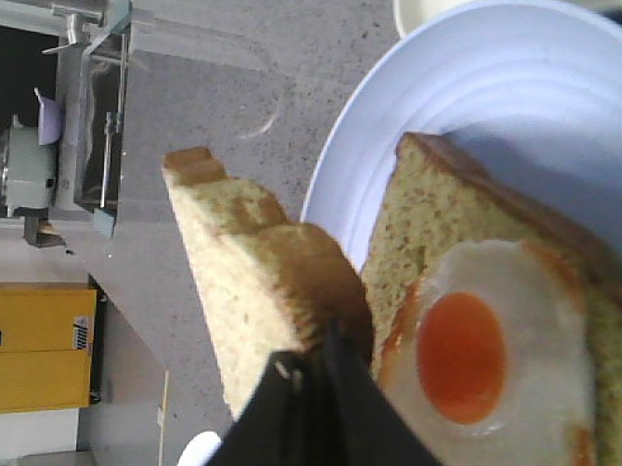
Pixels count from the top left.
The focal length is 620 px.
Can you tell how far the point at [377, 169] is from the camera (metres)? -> 0.288 m
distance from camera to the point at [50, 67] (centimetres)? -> 182.1 cm
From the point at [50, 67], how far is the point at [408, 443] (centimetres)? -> 197.1 cm
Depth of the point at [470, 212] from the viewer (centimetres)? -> 21.2 cm
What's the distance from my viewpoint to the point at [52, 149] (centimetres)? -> 178.8 cm
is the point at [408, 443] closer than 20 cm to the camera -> yes
